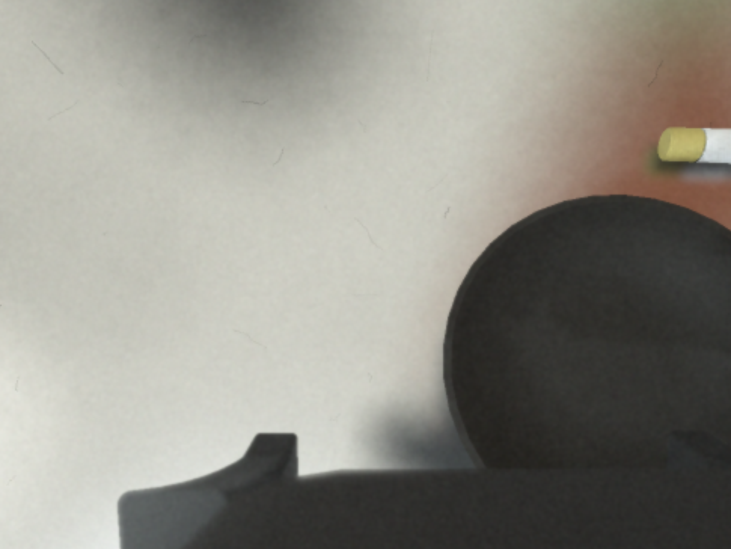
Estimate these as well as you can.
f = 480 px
**How far is the bowl at <629, 343> from where the picture was taken? Measure in cm. Round it. Answer in a sentence.**
The distance from the camera to the bowl at <629, 343> comes out to 19 centimetres.

**What's the depth to the spot at <6, 386>? Measure in cm. Round it. Answer in a sentence.**
Measured from the camera, the spot at <6, 386> is 23 centimetres away.

**closer to camera: the spot at <419, 445> or the spot at <32, 320>? Answer in a sentence.**
Looking at the spot at <419, 445> and the spot at <32, 320>, the camera sits closer to the spot at <419, 445>.

**Please tell me the depth of the spot at <293, 362> as seen from the camera. Measure in cm. Round it. Answer in a sentence.**
The camera sees the spot at <293, 362> at a depth of 21 centimetres.

**whether the spot at <672, 46> is farther from the viewer than the spot at <596, 435>**
Yes

**How far away does the spot at <409, 159> sit from the point where this was shot? Measure in cm. Round it. Answer in a sentence.**
The spot at <409, 159> is at a depth of 23 centimetres.

